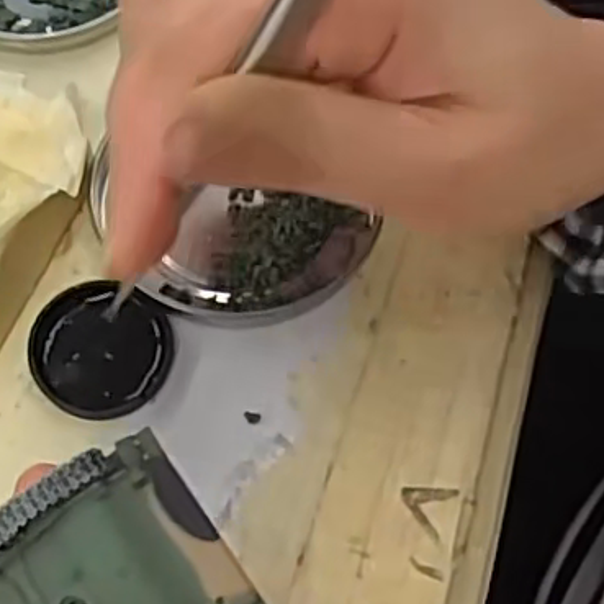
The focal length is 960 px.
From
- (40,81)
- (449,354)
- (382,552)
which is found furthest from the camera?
(40,81)

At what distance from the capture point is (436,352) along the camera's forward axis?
0.840ft

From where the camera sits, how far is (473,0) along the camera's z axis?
0.588 ft

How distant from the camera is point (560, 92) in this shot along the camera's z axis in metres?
0.190

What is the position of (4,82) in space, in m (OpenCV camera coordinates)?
(-0.079, -0.058, 0.245)

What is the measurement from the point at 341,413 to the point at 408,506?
0.027 m

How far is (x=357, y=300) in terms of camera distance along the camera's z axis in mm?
257

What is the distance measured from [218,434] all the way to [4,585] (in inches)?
3.08

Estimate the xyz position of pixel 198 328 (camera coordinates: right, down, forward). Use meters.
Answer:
(-0.027, 0.007, 0.250)

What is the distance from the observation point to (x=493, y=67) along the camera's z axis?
184 mm

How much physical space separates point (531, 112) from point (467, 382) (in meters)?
0.087

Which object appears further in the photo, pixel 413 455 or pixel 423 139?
pixel 413 455

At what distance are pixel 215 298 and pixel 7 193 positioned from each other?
0.203 ft

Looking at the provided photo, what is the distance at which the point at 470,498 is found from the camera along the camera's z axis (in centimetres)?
23.9

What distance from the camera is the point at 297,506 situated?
236 millimetres

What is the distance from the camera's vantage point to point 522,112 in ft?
0.614

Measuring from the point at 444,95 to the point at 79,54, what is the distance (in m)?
0.144

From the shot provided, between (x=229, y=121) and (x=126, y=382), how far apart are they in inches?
3.94

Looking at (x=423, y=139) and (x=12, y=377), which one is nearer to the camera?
(x=423, y=139)

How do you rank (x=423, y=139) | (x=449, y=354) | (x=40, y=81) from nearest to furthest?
1. (x=423, y=139)
2. (x=449, y=354)
3. (x=40, y=81)

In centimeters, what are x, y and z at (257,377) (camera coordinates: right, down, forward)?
(-1.2, 1.9, 24.9)

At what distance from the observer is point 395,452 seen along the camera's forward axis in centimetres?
24.4

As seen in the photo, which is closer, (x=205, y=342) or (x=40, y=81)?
(x=205, y=342)
